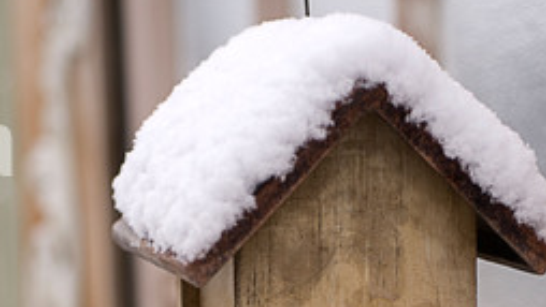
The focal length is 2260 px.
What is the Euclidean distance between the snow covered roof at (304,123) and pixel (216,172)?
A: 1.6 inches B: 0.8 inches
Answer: A: 1.6 inches
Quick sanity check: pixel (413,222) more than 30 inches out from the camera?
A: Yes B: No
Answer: A: Yes
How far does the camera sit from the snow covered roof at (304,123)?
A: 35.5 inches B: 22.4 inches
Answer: A: 35.5 inches
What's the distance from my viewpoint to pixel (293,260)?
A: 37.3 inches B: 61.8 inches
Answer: A: 37.3 inches
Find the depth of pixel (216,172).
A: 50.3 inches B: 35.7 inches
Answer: B: 35.7 inches
